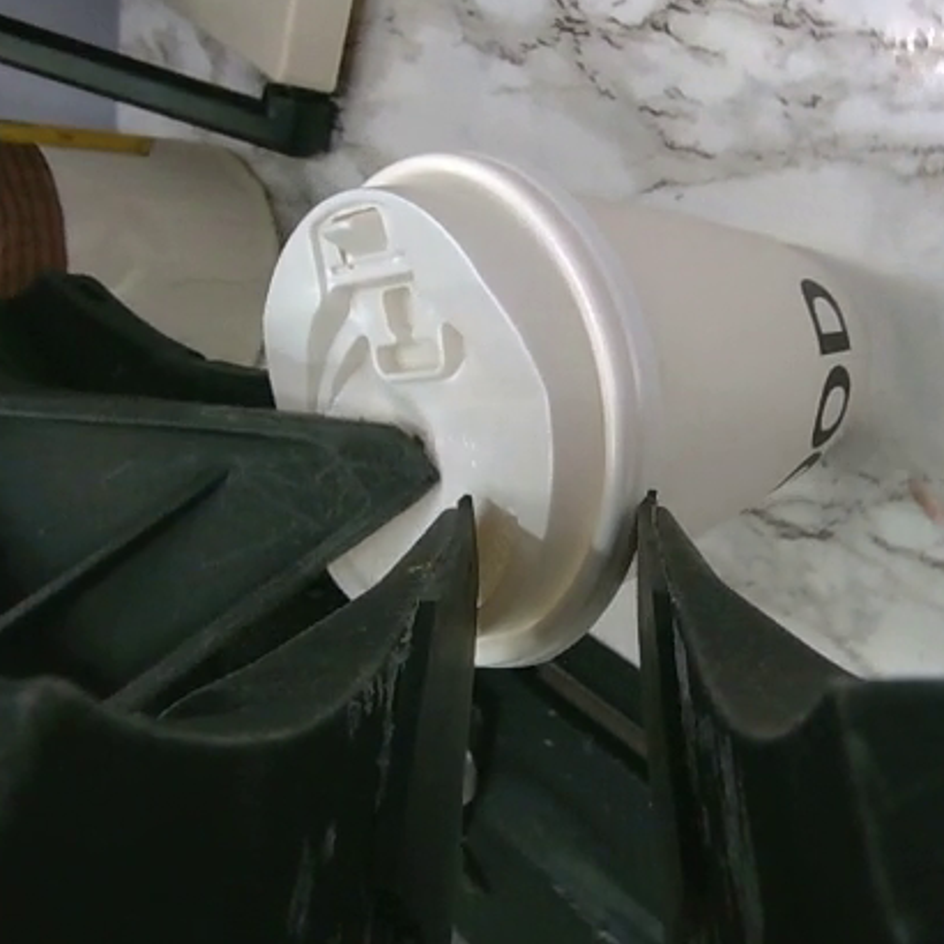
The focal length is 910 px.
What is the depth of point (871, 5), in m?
0.21
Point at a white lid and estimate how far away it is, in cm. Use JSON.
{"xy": [450, 302], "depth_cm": 13.8}
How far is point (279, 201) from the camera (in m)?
0.39
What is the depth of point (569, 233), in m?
0.14
